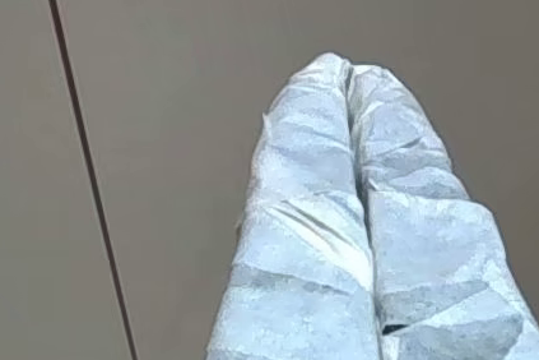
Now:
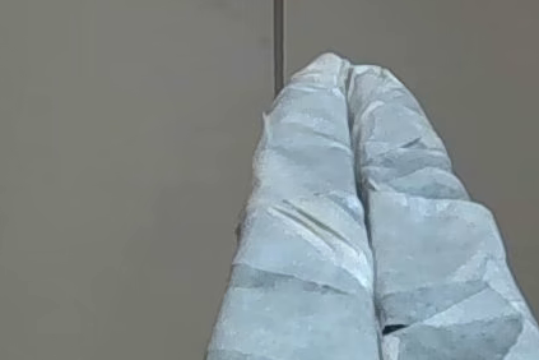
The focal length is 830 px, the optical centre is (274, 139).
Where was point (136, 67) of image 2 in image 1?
out of view
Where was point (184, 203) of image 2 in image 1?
out of view
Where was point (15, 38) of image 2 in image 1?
out of view
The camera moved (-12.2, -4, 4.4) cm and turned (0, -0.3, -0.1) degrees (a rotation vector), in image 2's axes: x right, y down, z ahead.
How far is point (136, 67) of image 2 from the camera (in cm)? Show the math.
Same point in image 1: out of view, so can't triangulate
Depth by eye ≈ 41.4 cm
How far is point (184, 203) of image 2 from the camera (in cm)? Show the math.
Same point in image 1: out of view, so can't triangulate
Depth by eye ≈ 48.6 cm
